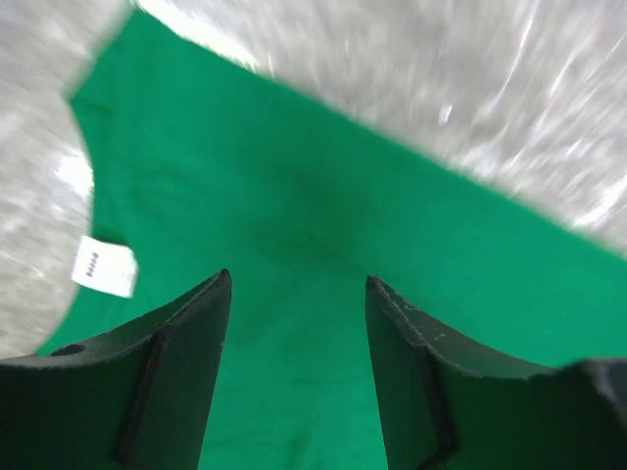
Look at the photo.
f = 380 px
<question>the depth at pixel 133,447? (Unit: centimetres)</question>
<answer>That's 7.4cm.</answer>
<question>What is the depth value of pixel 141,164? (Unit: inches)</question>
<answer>Roughly 8.0in.</answer>
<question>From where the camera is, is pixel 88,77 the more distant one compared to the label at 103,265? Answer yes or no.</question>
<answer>No</answer>
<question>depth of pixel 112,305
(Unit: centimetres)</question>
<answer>I'd say 22.7cm.</answer>
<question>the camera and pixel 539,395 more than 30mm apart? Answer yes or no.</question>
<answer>Yes</answer>
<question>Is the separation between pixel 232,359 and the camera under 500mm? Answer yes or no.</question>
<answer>Yes</answer>
